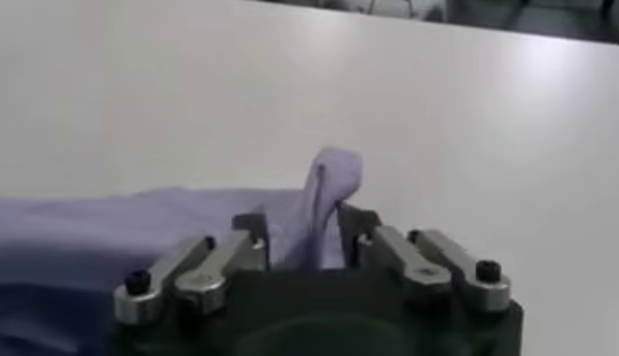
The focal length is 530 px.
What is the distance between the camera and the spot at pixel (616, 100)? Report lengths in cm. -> 46 cm
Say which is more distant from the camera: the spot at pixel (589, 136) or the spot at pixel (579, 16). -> the spot at pixel (579, 16)
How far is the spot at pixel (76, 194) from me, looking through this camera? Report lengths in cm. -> 32 cm
